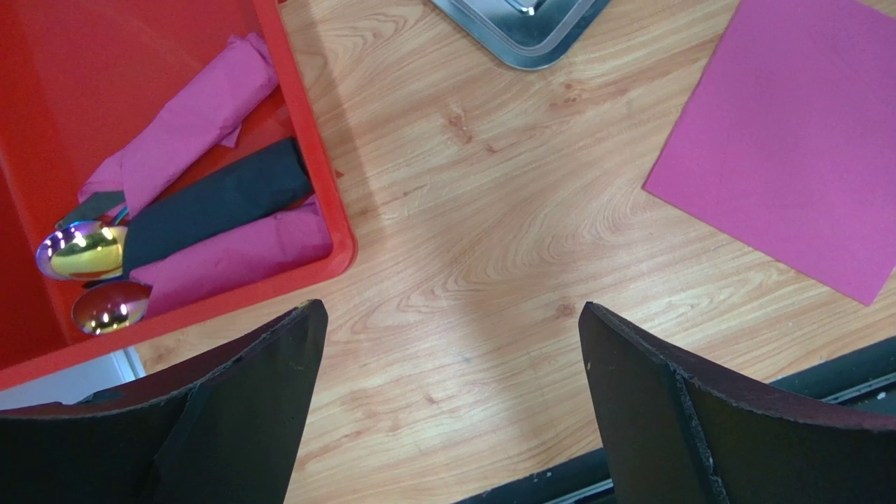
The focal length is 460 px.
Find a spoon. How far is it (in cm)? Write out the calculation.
Location: (110, 306)
Opposite edges: (72, 319), (149, 293)
Apparent size = √((149 − 72)² + (319 − 293)²) = 81 px
True size ≈ 6.3 cm
Depth = focal length × true size / apparent size = 460 × 6.3 / 81 = 35.8 cm
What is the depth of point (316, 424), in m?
0.376
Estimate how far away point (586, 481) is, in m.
0.372
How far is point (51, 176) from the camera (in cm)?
37.4
